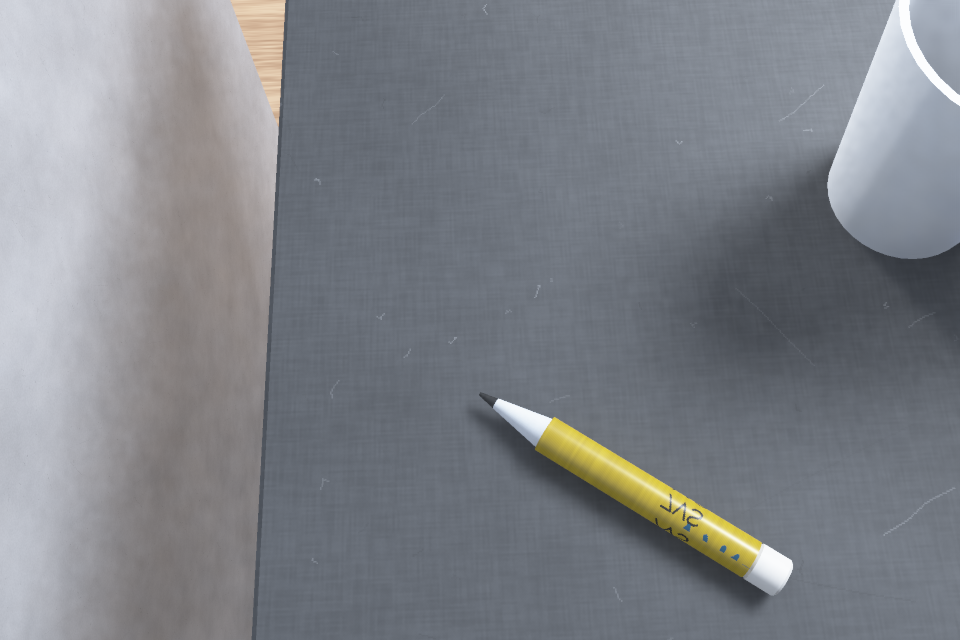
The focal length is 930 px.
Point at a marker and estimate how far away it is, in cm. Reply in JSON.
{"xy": [650, 497], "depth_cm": 31.3}
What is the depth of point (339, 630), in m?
0.31
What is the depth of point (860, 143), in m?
0.33
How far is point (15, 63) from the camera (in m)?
0.46
